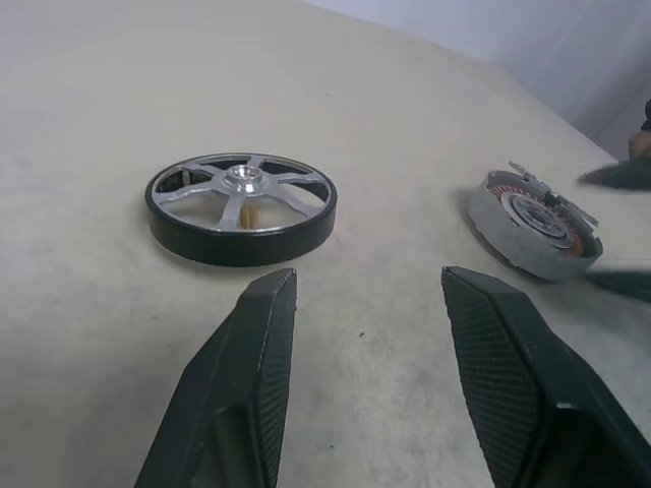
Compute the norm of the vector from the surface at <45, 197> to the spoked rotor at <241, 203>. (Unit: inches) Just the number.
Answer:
3.4
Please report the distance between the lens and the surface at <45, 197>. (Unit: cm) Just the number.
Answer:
17.5
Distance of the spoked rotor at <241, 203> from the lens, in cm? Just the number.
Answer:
18.6
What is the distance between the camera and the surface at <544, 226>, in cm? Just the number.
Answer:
25.3
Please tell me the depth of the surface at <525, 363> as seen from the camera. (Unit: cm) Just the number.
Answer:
6.3
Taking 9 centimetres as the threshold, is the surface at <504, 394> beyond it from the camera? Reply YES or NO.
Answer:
NO
